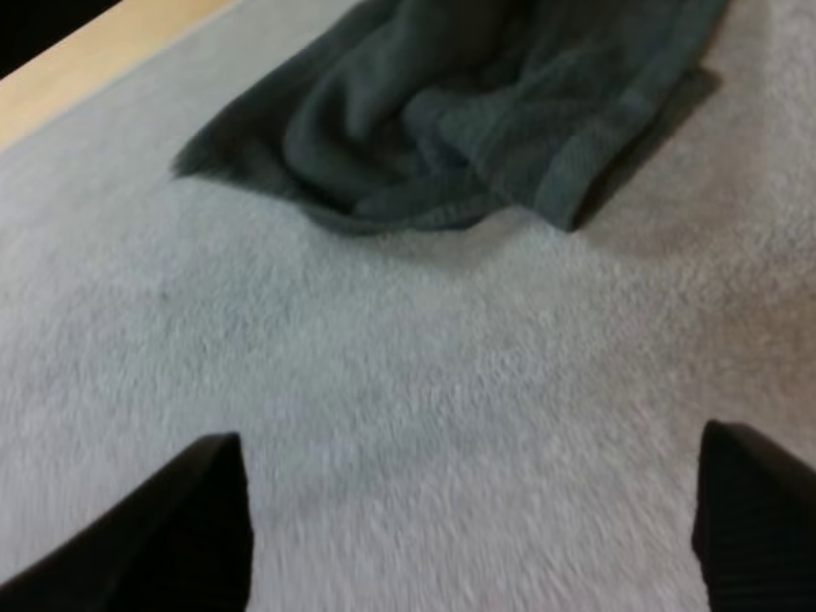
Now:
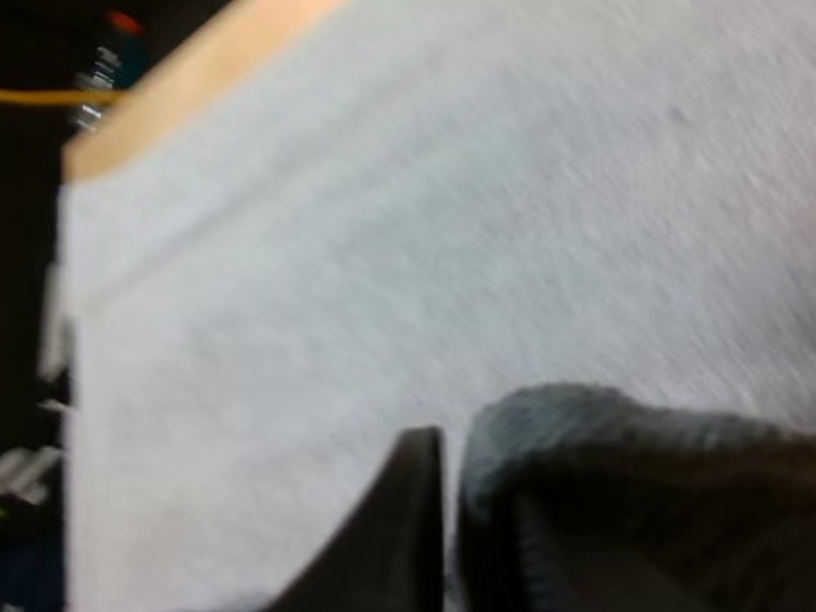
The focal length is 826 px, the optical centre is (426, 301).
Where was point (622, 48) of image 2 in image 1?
[120, 264]
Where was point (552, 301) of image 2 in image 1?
[62, 462]
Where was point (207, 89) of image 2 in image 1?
out of view
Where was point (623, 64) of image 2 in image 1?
[121, 277]
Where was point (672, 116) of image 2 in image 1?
[148, 317]
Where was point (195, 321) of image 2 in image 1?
out of view
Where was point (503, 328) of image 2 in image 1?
[26, 487]
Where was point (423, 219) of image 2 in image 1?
out of view
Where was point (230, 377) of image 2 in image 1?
out of view
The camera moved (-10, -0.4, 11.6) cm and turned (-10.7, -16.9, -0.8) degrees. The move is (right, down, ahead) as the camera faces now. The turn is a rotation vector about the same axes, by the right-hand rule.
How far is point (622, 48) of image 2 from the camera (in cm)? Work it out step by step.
In image 1: (120, 264)
Lens distortion: small
Corrected for the turn = (120, 264) rotated by (10.7, 16.9, 0.8) degrees = (374, 110)
Disparity in x = 374 − 622 = -248 px
Pixels from centre = 374 − 426 = -52 px
Depth = (focal length × move right − pixels from centre × move ahead) ÷ disparity = (826 × (-10) − (-52) × 11.6) ÷ (-248) = (-8260 − (-603.2)) ÷ (-248) = -7656.8 ÷ (-248) = 30.9 cm
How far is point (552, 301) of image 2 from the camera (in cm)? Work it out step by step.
In image 1: (62, 462)
Lens distortion: small
Corrected for the turn = (62, 462) rotated by (10.7, 16.9, 0.8) degrees = (330, 295)
Disparity in x = 330 − 552 = -222 px
Pixels from centre = 330 − 426 = -96 px
Depth = (focal length × move right − pixels from centre × move ahead) ÷ disparity = (826 × (-10) − (-96) × 11.6) ÷ (-222) = (-8260 − (-1113.6)) ÷ (-222) = -7146.4 ÷ (-222) = 32.2 cm
